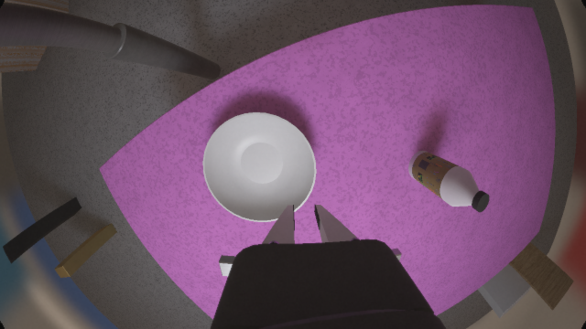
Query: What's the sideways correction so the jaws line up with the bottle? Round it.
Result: 9 inches to the right
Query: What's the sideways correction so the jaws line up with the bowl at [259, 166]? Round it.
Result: 3 inches to the left
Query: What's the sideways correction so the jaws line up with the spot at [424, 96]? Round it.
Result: 10 inches to the right
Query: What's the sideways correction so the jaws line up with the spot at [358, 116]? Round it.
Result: 5 inches to the right
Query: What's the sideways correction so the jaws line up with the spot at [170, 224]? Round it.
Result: 12 inches to the left
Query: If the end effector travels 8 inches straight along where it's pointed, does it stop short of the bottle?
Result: No
